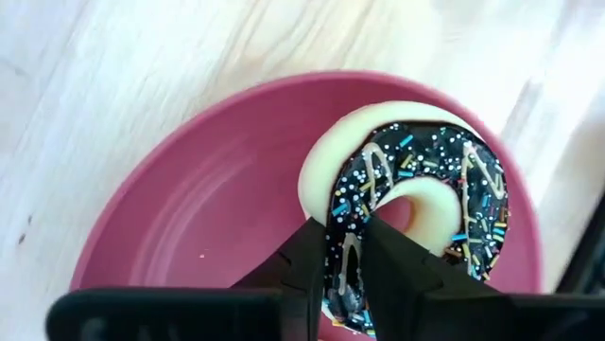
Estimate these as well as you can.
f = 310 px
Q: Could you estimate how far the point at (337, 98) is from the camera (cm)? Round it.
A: 12 centimetres
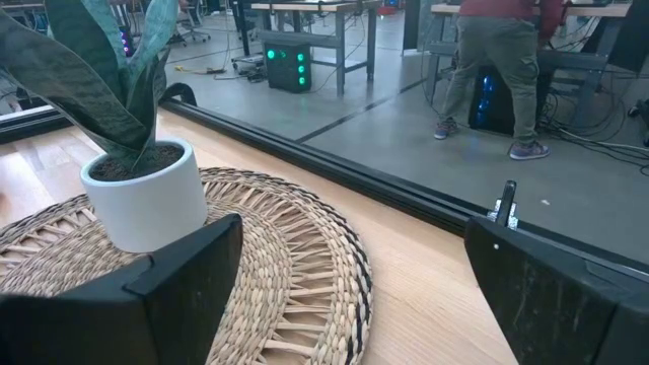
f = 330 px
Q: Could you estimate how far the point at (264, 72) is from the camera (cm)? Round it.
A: 378 centimetres
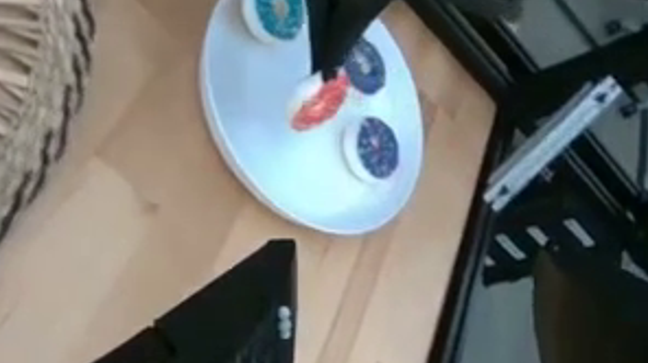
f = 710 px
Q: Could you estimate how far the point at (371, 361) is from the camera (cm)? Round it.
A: 48 centimetres
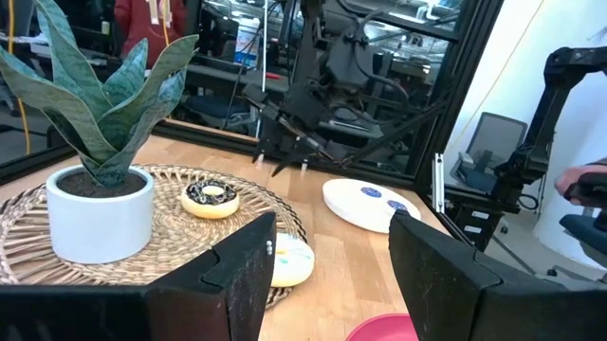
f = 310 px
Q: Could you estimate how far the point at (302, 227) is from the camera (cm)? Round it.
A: 48 centimetres
